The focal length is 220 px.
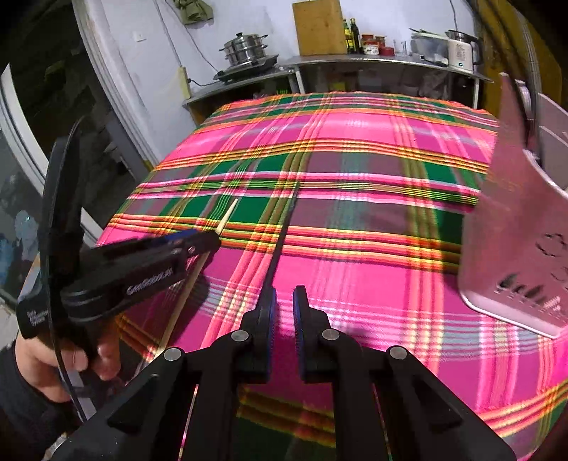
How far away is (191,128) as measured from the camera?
1223 millimetres

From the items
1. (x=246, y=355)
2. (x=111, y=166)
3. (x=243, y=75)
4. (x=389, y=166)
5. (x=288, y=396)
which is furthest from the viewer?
(x=111, y=166)

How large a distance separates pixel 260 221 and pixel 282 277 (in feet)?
0.216

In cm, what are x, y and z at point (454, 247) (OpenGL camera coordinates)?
(14.1, -0.7, -13.8)

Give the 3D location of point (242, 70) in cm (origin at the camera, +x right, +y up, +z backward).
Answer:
(-21.7, 91.2, -91.7)

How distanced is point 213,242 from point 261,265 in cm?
5.1

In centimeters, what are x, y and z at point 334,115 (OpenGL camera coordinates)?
(8.7, 20.4, -31.5)

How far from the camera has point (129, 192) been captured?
1898mm

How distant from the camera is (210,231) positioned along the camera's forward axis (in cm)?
18.9

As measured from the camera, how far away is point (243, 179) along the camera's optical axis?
25.3cm

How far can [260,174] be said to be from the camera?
0.249 metres

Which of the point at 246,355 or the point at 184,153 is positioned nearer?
the point at 246,355

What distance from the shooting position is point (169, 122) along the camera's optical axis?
1.051m

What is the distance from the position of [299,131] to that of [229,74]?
1048mm

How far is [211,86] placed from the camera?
1.111 metres

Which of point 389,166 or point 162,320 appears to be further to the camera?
point 389,166

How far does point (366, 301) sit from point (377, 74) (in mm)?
1472

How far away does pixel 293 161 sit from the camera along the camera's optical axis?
24.9cm

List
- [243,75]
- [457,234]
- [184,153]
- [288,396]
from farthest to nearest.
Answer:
1. [243,75]
2. [184,153]
3. [457,234]
4. [288,396]

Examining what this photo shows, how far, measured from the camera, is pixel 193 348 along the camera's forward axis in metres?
0.143

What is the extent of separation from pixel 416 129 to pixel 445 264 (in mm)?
225

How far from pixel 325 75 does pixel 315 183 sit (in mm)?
1310

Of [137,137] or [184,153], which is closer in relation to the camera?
[184,153]
